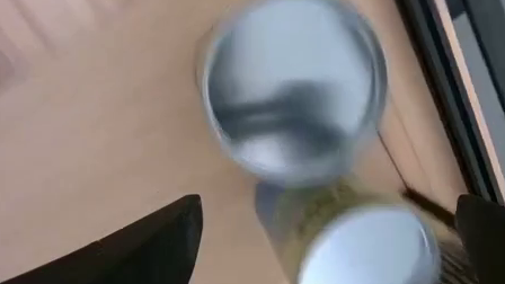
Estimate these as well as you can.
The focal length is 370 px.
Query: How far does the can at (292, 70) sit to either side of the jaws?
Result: Left 14 mm
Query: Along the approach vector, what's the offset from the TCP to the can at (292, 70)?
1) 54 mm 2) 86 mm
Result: 1
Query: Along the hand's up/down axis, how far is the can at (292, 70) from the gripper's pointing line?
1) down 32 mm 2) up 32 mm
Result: 2
